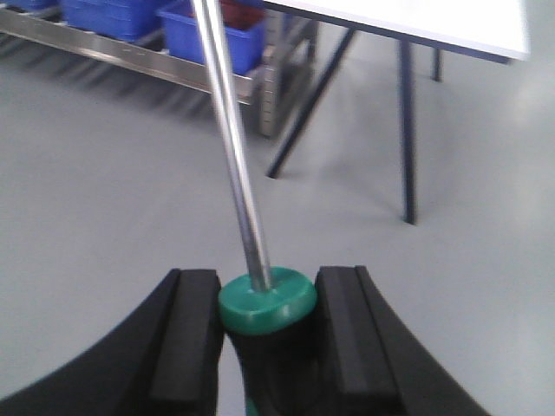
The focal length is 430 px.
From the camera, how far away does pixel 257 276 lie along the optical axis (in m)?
0.11

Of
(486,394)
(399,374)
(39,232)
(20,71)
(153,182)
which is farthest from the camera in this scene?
(20,71)

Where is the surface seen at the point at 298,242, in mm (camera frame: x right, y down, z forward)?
(104, 181, 1446)

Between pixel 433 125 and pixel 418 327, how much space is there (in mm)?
993

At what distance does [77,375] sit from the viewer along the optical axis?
2.81 inches

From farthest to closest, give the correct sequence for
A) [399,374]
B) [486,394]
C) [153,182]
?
1. [153,182]
2. [486,394]
3. [399,374]

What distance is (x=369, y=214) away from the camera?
154.2 centimetres

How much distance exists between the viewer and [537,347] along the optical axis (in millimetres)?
1248

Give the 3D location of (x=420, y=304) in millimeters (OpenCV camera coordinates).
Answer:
(465, 355, 1316)

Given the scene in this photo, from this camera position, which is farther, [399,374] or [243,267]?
[243,267]

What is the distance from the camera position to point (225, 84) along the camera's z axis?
0.354ft

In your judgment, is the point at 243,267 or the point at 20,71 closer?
the point at 243,267

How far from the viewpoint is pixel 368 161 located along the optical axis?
1726mm

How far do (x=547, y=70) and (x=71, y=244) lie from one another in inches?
95.94

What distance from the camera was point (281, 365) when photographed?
0.352ft

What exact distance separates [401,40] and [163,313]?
44.87 inches

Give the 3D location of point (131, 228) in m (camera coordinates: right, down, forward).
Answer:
(-0.465, 0.134, 1.456)

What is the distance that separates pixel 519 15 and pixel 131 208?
4.307 feet

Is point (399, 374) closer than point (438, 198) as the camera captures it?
Yes

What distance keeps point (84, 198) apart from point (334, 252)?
90.1cm

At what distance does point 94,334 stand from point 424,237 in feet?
3.58

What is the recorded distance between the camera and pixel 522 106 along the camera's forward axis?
2.05 meters

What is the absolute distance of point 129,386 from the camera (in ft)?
0.22
